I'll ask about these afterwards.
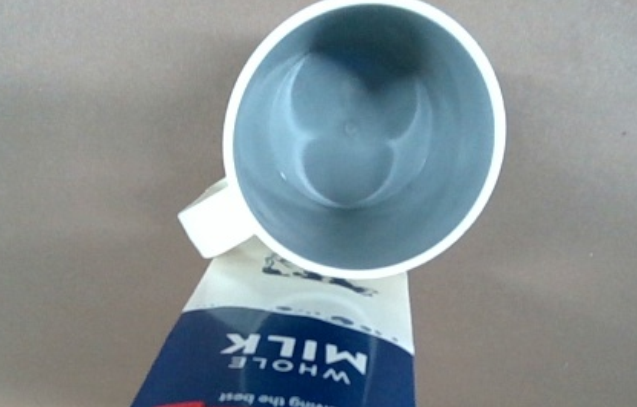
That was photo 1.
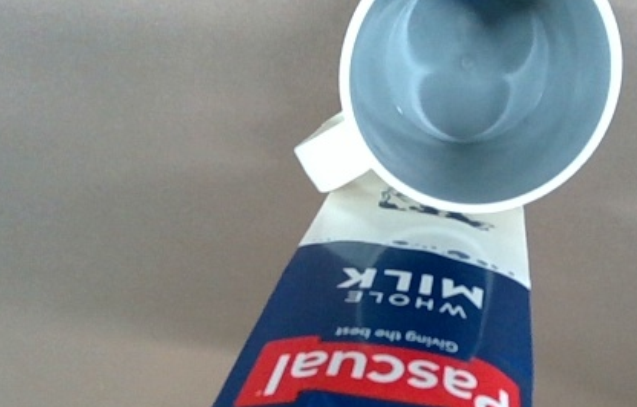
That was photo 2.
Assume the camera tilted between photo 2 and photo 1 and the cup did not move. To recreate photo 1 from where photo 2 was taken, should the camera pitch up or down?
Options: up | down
up
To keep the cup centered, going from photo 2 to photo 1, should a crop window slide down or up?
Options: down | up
down
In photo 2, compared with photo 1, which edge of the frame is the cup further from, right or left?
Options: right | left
left
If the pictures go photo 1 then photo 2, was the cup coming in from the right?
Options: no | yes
no
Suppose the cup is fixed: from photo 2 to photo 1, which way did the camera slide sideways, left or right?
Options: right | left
right
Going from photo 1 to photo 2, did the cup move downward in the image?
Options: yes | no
no
